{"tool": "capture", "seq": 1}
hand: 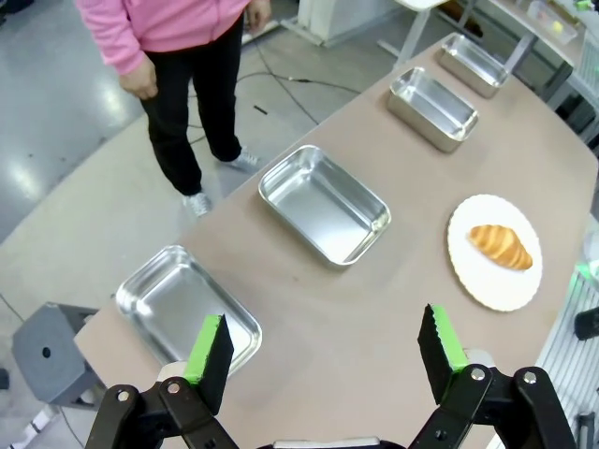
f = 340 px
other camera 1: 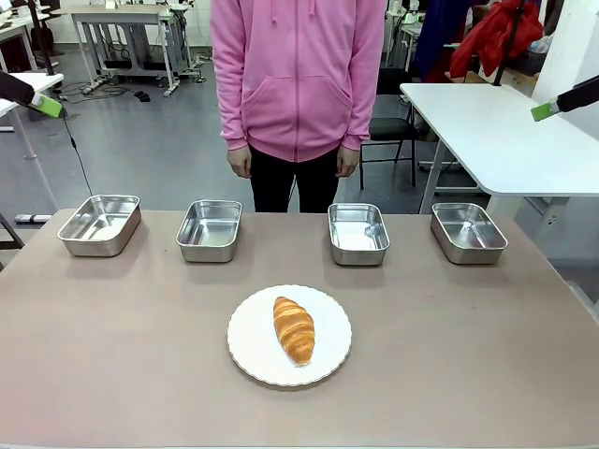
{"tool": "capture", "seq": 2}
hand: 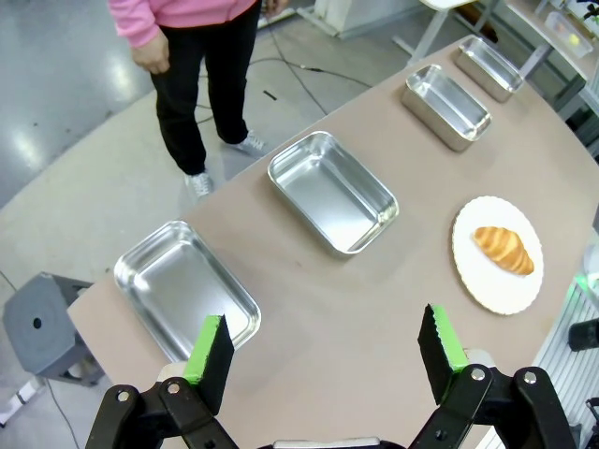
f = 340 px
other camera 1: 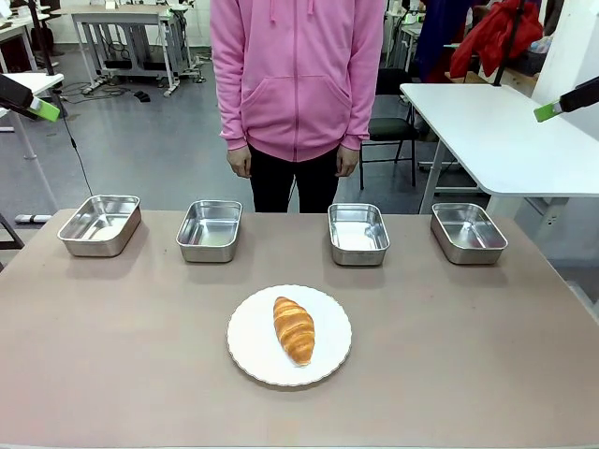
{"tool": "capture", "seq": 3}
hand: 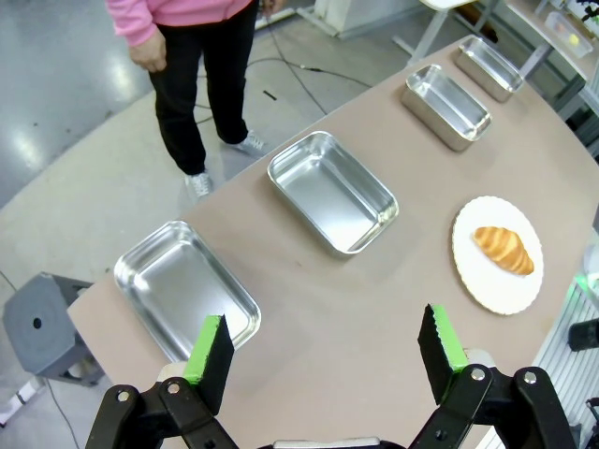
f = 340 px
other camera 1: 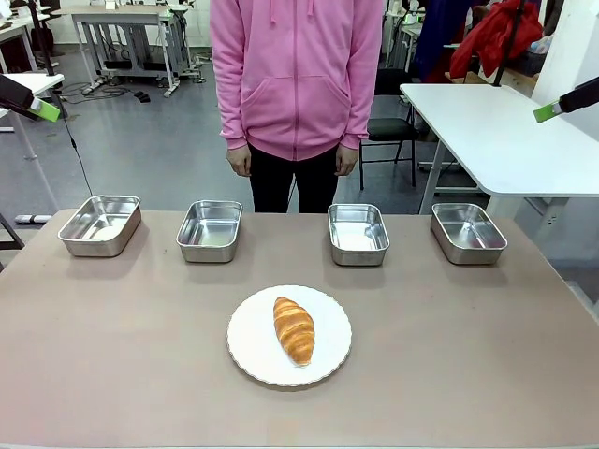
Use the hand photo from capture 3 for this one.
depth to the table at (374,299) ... 493 mm
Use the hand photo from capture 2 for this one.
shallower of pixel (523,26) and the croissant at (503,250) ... the croissant at (503,250)
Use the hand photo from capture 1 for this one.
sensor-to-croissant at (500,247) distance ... 515 mm
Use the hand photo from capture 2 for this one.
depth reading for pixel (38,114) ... 1521 mm
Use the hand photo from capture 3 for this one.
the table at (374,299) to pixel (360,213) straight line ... 138 mm
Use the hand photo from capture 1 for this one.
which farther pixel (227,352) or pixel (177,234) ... pixel (177,234)
